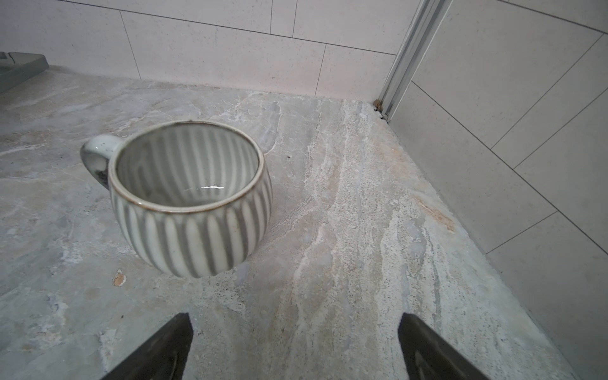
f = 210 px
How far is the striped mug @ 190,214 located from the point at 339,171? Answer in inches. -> 8.1 inches.
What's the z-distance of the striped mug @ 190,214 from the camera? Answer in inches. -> 4.2 inches.
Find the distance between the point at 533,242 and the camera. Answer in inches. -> 9.6 inches.
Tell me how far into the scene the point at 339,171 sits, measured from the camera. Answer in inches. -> 10.8 inches.
